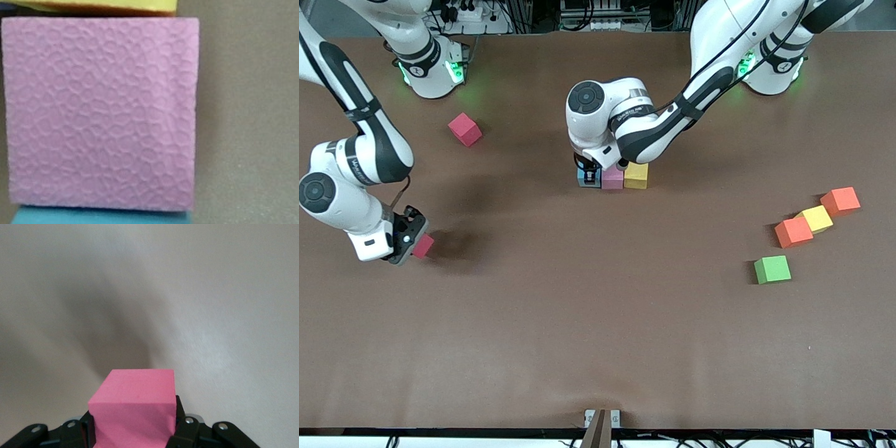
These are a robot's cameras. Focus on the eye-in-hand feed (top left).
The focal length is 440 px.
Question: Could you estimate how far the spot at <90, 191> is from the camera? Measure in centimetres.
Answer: About 13.5 centimetres

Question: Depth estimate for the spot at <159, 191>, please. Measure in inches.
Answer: About 5.3 inches

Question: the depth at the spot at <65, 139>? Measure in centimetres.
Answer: About 13.4 centimetres

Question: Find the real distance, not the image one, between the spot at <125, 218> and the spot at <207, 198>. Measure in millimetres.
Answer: About 72 millimetres

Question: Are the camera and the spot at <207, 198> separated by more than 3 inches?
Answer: Yes

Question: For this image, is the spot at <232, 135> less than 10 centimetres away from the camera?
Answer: No

